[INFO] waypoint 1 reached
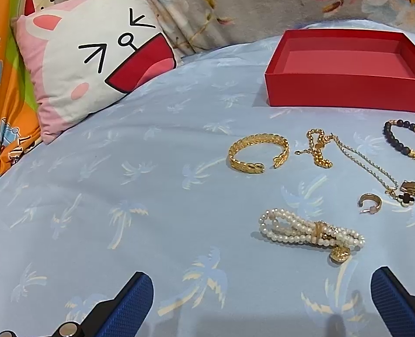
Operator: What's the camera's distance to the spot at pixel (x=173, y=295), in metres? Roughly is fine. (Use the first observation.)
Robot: 0.16 meters
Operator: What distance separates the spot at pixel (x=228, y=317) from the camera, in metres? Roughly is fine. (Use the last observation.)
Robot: 0.14 meters
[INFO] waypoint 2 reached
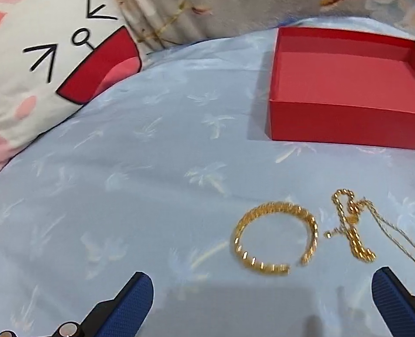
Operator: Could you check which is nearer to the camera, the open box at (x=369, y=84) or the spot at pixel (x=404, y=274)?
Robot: The spot at pixel (x=404, y=274)
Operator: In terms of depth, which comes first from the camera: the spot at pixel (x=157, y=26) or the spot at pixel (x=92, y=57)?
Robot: The spot at pixel (x=92, y=57)
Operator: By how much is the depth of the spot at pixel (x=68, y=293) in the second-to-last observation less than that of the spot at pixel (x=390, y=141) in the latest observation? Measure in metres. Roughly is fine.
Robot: 0.05 meters
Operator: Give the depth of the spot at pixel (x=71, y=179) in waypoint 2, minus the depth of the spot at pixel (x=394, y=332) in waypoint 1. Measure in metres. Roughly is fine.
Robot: 0.21 meters
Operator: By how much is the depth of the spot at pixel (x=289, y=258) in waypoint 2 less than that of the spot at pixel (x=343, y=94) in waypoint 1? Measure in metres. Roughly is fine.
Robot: 0.13 meters
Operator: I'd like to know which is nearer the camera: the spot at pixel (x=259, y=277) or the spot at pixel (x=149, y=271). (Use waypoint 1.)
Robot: The spot at pixel (x=259, y=277)
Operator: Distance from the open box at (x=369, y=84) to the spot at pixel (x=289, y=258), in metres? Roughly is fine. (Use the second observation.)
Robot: 0.29 meters
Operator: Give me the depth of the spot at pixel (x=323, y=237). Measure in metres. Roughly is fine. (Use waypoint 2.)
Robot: 0.17 meters
